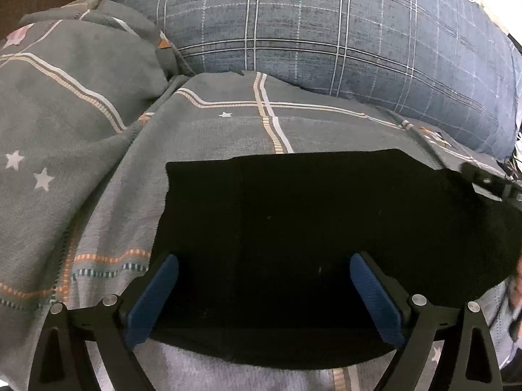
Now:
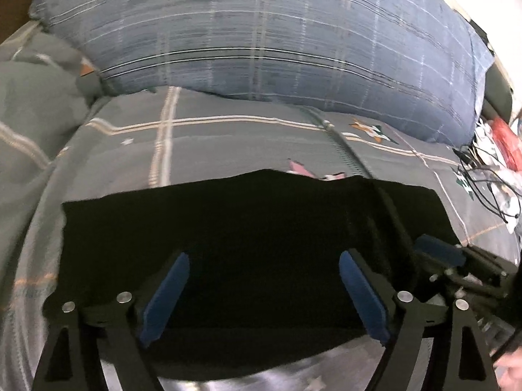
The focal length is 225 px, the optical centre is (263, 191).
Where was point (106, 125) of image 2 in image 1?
[196, 98]
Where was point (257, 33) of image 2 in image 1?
[341, 32]
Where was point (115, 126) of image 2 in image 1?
[205, 100]
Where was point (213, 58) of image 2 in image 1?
[302, 50]
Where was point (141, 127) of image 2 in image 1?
[236, 104]
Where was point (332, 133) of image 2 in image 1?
[412, 132]
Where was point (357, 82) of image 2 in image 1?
[423, 89]
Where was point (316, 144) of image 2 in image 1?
[402, 140]
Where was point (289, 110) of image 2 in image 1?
[370, 109]
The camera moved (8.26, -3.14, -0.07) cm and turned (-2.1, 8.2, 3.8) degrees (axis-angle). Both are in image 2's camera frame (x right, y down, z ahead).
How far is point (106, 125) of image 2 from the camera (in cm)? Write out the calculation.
Match in image 1: (196, 98)
Lens distortion: too large to triangulate
Depth by eye ≈ 23.6 cm
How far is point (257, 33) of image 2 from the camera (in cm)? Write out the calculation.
Match in image 1: (341, 32)
Lens distortion: too large to triangulate
Depth by eye ≈ 30.3 cm
